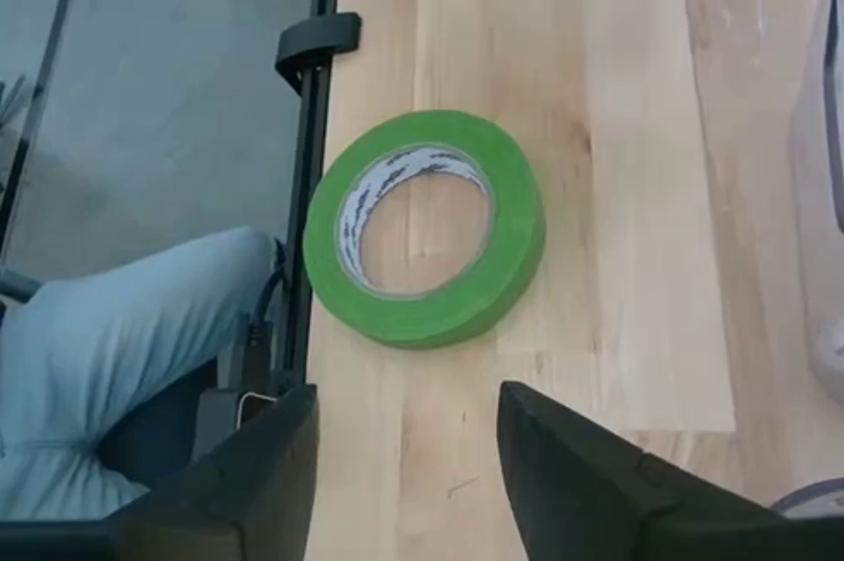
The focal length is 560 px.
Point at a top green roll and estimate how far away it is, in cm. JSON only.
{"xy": [430, 142], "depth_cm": 28.2}
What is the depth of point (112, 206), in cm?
176.6
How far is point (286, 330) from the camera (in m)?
0.311
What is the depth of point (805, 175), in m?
0.225
